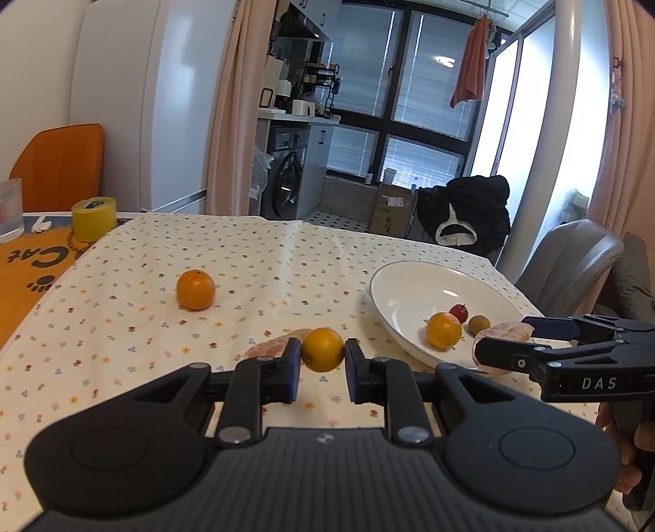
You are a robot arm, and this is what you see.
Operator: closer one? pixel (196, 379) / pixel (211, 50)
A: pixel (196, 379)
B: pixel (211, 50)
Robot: A
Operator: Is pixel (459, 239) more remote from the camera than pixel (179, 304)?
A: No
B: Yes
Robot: B
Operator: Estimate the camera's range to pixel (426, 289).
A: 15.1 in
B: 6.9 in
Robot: A
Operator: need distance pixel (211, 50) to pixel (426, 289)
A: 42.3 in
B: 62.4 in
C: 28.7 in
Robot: A
